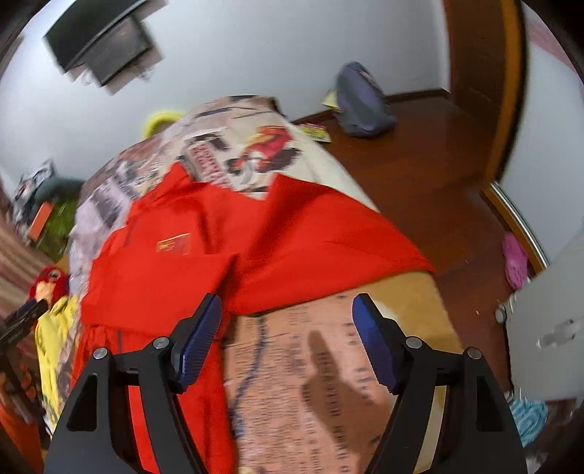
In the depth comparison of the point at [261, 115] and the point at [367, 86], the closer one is the point at [261, 115].
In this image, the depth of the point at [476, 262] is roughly 0.61 meters.
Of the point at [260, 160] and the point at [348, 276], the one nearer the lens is the point at [348, 276].
